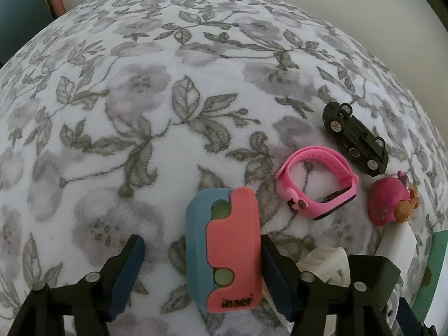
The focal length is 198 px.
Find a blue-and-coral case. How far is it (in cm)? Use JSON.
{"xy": [224, 253], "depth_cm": 10.0}
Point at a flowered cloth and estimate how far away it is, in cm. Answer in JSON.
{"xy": [141, 102], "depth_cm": 15.4}
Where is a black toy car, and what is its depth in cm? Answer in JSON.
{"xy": [354, 138], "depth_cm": 11.7}
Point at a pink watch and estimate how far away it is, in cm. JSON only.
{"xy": [316, 185], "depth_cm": 13.1}
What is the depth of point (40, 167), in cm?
14.0
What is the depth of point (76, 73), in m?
0.175
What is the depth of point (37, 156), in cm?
14.4
